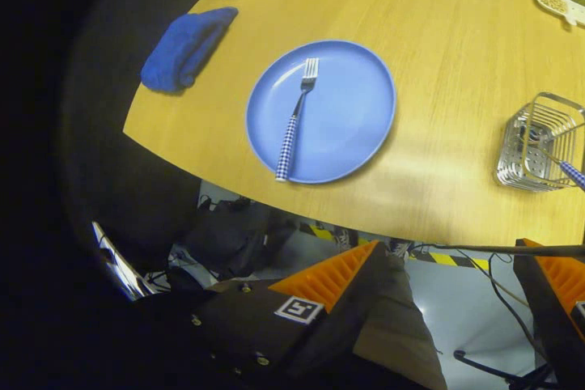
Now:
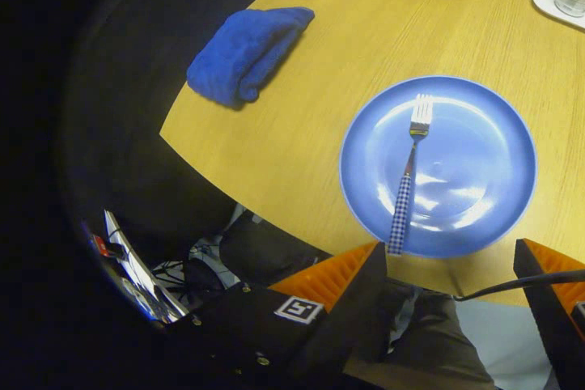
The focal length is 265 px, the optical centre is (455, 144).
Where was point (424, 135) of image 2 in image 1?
[311, 88]
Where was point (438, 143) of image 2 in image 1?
[322, 93]
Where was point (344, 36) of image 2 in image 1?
[259, 25]
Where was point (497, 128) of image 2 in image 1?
[368, 76]
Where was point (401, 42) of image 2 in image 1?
[301, 22]
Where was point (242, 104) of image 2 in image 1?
[182, 90]
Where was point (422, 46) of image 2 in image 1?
[316, 23]
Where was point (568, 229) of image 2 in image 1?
[441, 157]
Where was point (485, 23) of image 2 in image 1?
out of view
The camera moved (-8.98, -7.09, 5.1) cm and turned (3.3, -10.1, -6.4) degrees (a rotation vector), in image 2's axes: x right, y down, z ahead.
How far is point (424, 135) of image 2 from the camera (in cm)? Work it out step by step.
In image 1: (311, 88)
Lens distortion: too large to triangulate
Depth by eye ≈ 28.5 cm
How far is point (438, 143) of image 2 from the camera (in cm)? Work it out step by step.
In image 1: (322, 93)
Lens distortion: too large to triangulate
Depth by eye ≈ 28.4 cm
